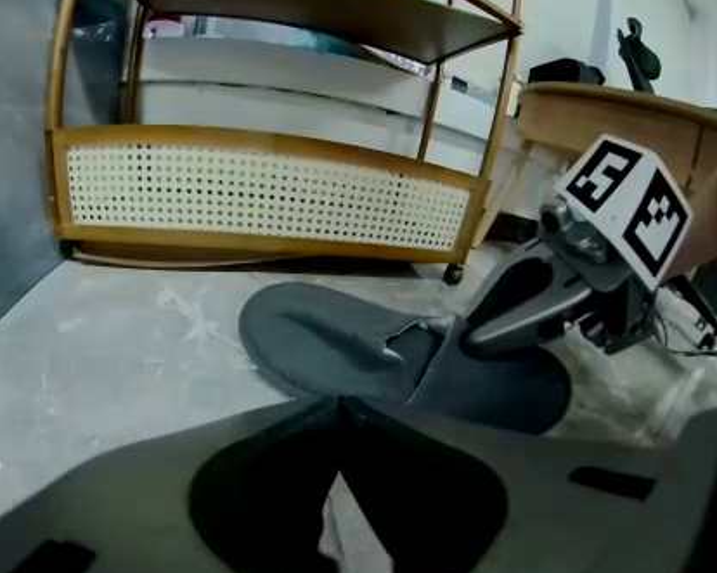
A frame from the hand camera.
How much more distant from the viewpoint is the spot at pixel (468, 139) than the spot at pixel (544, 222)? Report lengths in cm.
44.2 cm

If I'm looking through this camera, how far away is the shelf seen at (281, 194)? Report lengths in cm.
30.3 cm

Tell me the distance from the viewpoint to the spot at pixel (179, 258). Report lengths in cm.
31.9 cm

So how far away from us is the spot at pixel (303, 369) in this picture? Report lengths in cm.
20.8 cm

Camera distance of the spot at pixel (149, 103)? Report lengths in cm.
37.2 cm

Say how far the shelf seen at (281, 194) is from the spot at pixel (303, 369). Report lengths in cm.
21.4 cm

Taking 20 cm as the threshold, is the spot at pixel (465, 435) beyond it from the camera?
Nope

depth from camera for the spot at pixel (101, 215)
Report lengths in cm.
23.7 cm

